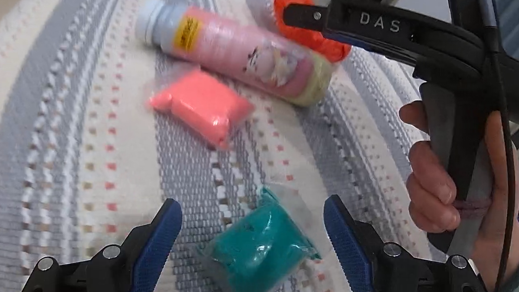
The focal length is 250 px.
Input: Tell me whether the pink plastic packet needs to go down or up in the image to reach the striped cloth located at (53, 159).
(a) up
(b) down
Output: (b) down
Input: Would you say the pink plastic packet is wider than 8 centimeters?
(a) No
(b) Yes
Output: (a) No
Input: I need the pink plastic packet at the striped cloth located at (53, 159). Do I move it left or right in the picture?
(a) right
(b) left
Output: (b) left
